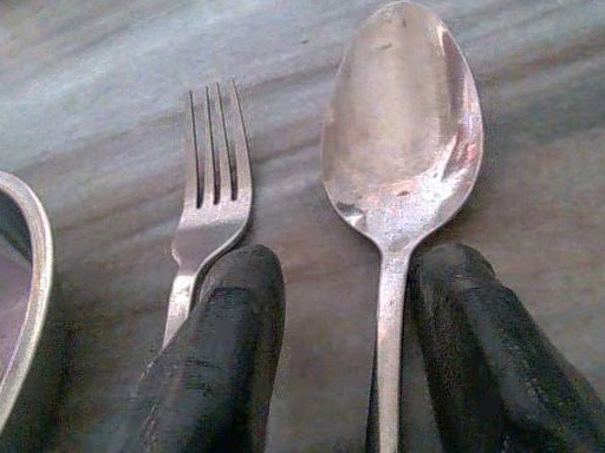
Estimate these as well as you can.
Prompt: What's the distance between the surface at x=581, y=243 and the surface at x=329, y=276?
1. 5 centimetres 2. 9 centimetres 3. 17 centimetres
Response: 1

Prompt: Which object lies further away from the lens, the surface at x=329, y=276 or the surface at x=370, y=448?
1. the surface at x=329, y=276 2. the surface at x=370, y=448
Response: 1

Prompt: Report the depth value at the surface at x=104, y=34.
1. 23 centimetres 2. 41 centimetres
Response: 1

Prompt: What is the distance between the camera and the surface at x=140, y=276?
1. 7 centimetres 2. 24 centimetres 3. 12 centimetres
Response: 3

